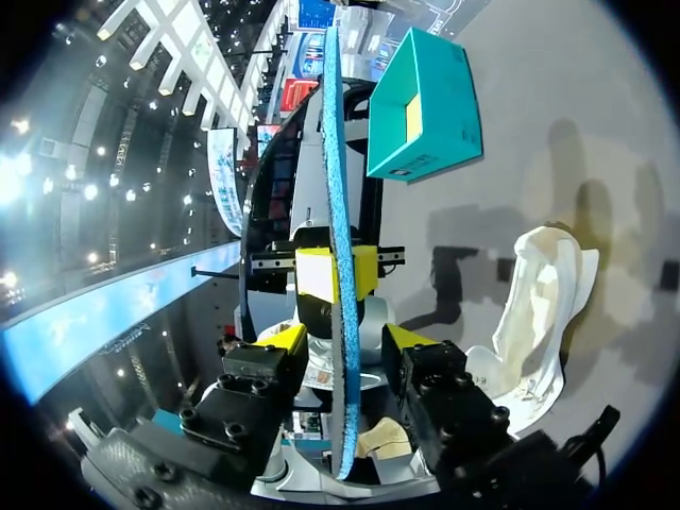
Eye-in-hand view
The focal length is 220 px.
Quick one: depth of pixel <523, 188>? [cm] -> About 26 centimeters.
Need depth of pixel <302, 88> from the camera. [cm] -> About 572 centimeters.
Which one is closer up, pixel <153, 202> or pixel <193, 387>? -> Pixel <153, 202>.
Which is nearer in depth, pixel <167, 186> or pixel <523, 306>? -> Pixel <523, 306>.
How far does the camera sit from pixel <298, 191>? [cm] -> About 249 centimeters.
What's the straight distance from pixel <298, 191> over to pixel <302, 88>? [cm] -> About 541 centimeters.
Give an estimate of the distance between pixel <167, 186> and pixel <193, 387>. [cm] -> About 646 centimeters.
